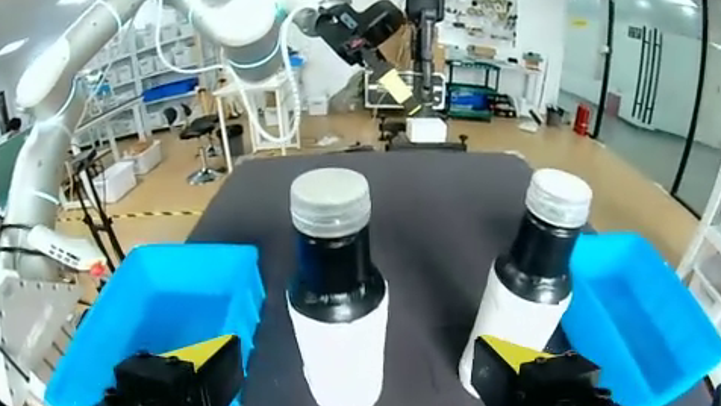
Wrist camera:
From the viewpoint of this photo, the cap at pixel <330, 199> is 14.3 cm away.
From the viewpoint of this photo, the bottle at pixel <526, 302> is 18.1 cm away.
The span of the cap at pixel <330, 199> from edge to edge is 3.7 cm.
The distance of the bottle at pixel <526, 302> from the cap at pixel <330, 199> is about 13.4 cm.
